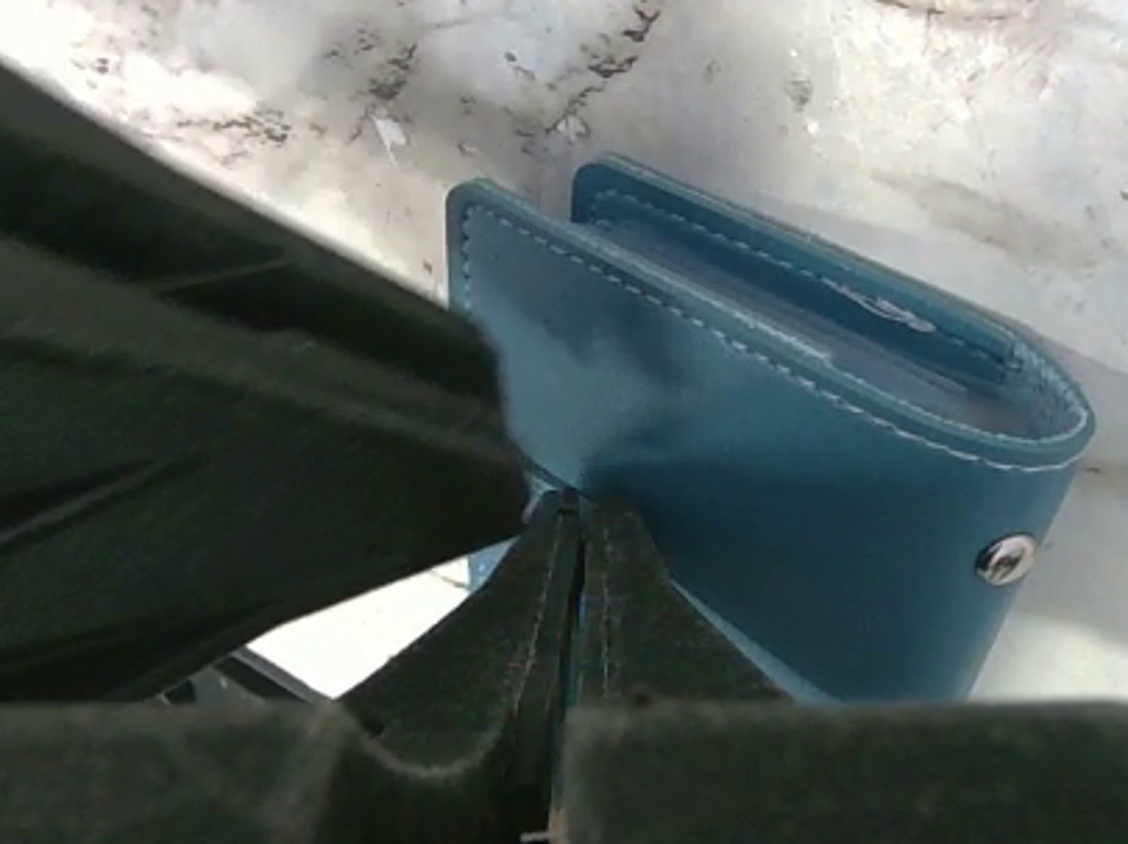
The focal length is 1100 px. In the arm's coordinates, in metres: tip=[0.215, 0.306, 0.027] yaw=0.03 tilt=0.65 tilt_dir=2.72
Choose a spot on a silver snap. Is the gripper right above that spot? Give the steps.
Silver snap: at (1006, 561)
Going straight down, the gripper lands at: (670, 449)
Error right in the image ≈ 0.053 m
Error up in the image ≈ 0.019 m (measured in the arm's xy plane; from this camera angle, the point appears below the landing spot)
Image right, in the arm's axes = (cos(yaw), sin(yaw)) = (cos(0.03), sin(0.03)) = (1.000, 0.030)
Image up, in the arm's axes = (-sin(yaw), cos(yaw)) = (-0.030, 1.000)
Move = error right * image right + error up * image up = 0.053 * (1.000, 0.030) + 0.019 * (-0.030, 1.000) = (0.052, 0.021) m
Target = tip + move = (0.215, 0.306) + (0.052, 0.021) = (0.267, 0.327) m
Length of the move = sqrt(0.052^2 + 0.021^2) = 0.056 m
Lined up (within 0.02 m)? 0.056 >= 0.02, so no
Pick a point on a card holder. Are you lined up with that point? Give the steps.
Card holder: at (845, 452)
Going straight down, the gripper lands at: (670, 449)
Error right in the image ≈ 0.035 m
Error up in the image ≈ 0.028 m
Image right, in the arm's axes = (cos(yaw), sin(yaw)) = (cos(0.03), sin(0.03)) = (1.000, 0.030)
Image up, in the arm's axes = (-sin(yaw), cos(yaw)) = (-0.030, 1.000)
Move = error right * image right + error up * image up = 0.035 * (1.000, 0.030) + 0.028 * (-0.030, 1.000) = (0.034, 0.029) m
Target = tip + move = (0.215, 0.306) + (0.034, 0.029) = (0.249, 0.335) m
Length of the move = sqrt(0.034^2 + 0.029^2) = 0.045 m
Lined up (within 0.02 m)? 0.045 >= 0.02, so no
